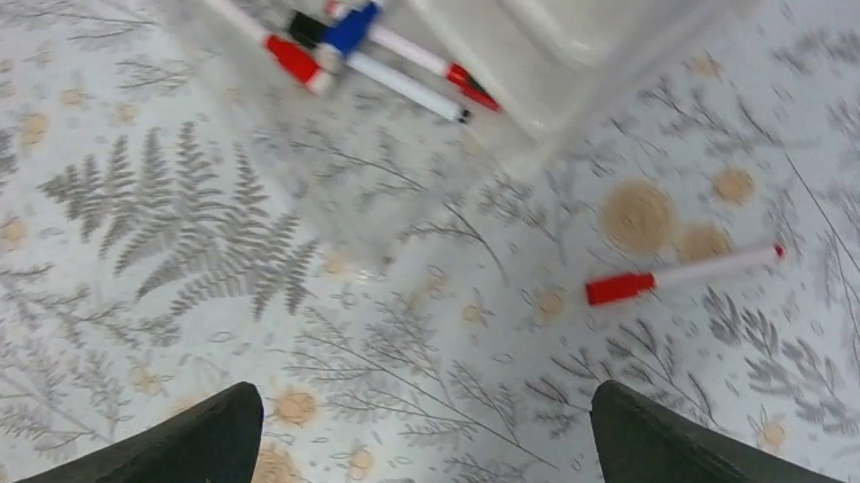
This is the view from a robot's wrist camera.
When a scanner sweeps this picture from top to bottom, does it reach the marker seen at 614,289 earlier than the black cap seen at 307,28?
no
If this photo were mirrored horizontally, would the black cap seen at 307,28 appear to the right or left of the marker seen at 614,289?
right
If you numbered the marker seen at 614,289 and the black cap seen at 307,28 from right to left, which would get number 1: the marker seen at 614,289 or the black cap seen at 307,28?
the marker
